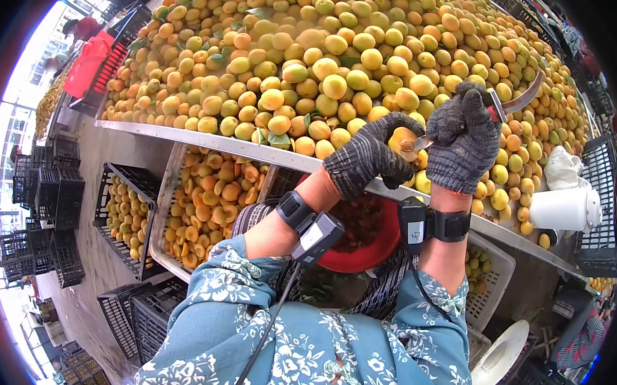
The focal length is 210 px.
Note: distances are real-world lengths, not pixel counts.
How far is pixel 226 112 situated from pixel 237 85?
6.4cm

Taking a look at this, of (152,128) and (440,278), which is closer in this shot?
(440,278)

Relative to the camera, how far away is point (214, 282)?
0.22m

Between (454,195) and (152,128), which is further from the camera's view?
(152,128)

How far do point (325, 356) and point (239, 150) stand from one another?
1.089 ft

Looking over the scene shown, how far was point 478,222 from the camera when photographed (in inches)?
11.61

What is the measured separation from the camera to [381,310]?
33.7 centimetres

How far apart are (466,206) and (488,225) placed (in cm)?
19.6

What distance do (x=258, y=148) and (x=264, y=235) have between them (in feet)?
0.50

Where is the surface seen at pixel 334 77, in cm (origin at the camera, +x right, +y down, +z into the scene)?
(4.5, -19.9, 32.6)

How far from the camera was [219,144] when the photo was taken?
14.00 inches

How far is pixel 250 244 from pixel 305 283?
0.56 m

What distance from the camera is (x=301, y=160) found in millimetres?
339

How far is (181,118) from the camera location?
0.39m

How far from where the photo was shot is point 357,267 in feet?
1.71

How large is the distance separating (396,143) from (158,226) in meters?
0.71

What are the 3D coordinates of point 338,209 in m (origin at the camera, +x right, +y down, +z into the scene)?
(0.099, 0.054, 0.686)

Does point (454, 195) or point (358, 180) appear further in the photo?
point (358, 180)

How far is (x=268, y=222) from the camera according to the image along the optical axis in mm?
277

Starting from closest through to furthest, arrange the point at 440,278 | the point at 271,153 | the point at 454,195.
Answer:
the point at 454,195 → the point at 440,278 → the point at 271,153

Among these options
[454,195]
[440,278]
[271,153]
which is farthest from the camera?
[271,153]

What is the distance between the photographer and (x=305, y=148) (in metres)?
0.36

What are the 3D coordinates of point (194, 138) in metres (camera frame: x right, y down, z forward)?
(-0.222, -0.110, 0.363)
